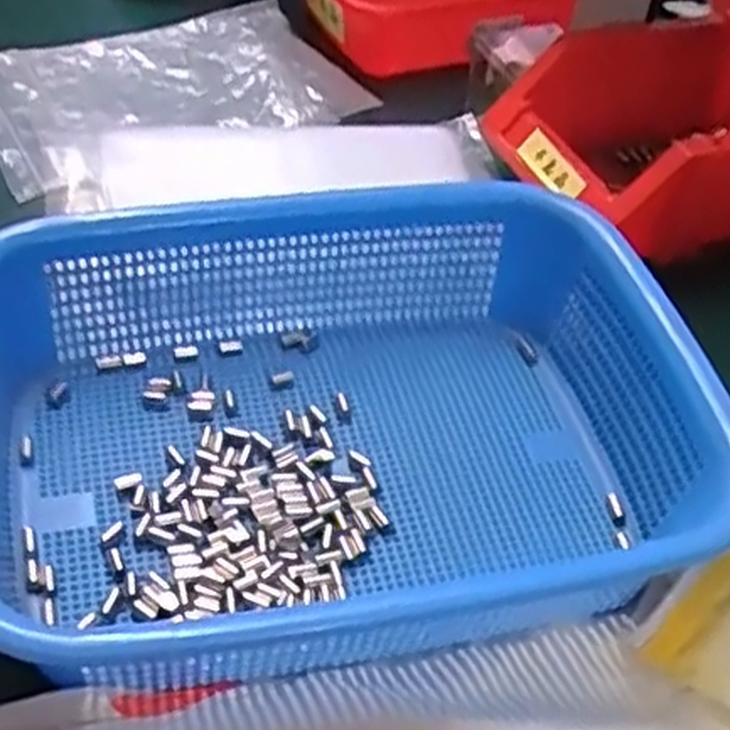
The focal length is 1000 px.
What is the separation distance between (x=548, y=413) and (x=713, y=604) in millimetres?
126

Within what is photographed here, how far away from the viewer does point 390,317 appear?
48.8 centimetres

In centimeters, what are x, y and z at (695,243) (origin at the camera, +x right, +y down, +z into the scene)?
(17.8, -6.5, 55.9)

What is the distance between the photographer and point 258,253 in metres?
0.45

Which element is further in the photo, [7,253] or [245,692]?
[7,253]

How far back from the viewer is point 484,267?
48.1 centimetres

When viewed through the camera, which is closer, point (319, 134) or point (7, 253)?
point (7, 253)

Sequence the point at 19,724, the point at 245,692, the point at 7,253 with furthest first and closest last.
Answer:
1. the point at 7,253
2. the point at 245,692
3. the point at 19,724

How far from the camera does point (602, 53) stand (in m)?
0.58

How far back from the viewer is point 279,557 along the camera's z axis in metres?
0.39

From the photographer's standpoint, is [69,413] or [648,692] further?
[69,413]

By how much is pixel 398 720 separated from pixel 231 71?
0.45m

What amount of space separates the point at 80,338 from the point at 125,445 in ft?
0.20

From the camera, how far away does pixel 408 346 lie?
1.601ft

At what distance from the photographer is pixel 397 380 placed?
474 mm

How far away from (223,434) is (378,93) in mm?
314

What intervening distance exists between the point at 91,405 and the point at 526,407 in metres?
0.20

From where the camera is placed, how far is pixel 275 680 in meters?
0.35

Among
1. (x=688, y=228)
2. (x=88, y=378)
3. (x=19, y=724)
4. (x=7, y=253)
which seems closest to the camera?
(x=19, y=724)

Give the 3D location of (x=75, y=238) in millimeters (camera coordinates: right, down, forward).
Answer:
(-121, -52, 417)

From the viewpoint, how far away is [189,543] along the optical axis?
386mm

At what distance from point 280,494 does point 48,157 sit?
29.3 cm

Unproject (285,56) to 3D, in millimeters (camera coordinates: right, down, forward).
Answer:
(-52, -198, 661)
